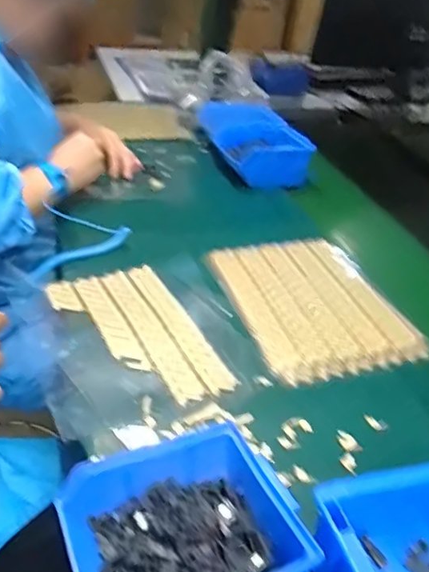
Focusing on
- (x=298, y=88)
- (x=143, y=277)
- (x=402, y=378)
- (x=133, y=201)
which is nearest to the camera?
(x=402, y=378)

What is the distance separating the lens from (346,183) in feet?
3.507

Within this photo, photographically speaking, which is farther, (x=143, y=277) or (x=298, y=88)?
(x=298, y=88)

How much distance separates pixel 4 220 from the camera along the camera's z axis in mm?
672

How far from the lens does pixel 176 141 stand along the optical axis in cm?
112.9

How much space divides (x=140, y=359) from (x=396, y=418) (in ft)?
0.821

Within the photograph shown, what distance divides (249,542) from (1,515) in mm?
367

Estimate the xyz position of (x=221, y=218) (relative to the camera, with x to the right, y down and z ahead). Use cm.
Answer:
(1.0, -10.1, 86.3)

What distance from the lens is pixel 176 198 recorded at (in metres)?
0.912

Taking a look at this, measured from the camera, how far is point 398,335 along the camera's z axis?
0.610m

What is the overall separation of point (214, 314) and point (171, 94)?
0.843m

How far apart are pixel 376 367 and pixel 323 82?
3.729 ft

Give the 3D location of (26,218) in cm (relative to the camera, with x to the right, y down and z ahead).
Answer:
(-23.1, -8.3, 69.9)

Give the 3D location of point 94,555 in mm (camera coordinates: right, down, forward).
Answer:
(-79, 177, 355)

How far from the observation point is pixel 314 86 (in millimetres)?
1521

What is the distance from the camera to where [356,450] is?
48.0 centimetres

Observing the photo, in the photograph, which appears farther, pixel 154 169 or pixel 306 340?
pixel 154 169

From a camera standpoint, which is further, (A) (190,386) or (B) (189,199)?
(B) (189,199)

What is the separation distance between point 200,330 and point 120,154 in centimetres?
45.2

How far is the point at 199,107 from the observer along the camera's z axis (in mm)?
1137

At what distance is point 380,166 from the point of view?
4.286 feet

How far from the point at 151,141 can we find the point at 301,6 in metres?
1.920

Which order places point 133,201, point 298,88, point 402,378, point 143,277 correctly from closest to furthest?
1. point 402,378
2. point 143,277
3. point 133,201
4. point 298,88
